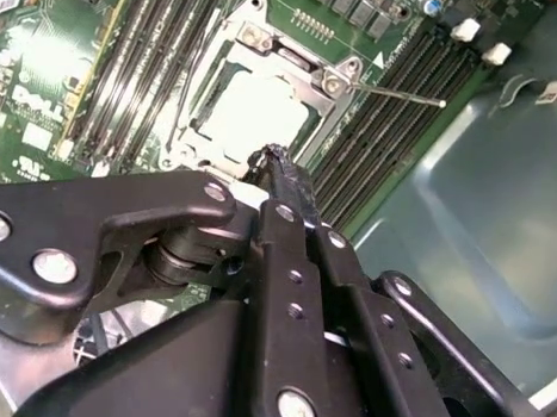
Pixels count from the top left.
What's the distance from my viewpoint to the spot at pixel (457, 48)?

0.235 meters

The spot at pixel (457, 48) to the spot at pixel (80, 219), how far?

0.212 meters

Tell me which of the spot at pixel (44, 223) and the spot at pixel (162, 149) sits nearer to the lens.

the spot at pixel (44, 223)

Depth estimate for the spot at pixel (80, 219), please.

0.081 meters

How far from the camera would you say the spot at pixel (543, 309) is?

0.168 meters

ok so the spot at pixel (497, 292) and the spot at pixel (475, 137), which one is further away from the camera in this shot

the spot at pixel (475, 137)

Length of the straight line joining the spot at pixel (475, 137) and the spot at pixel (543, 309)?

0.107 meters

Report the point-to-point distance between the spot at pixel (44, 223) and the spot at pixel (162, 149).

0.182 meters

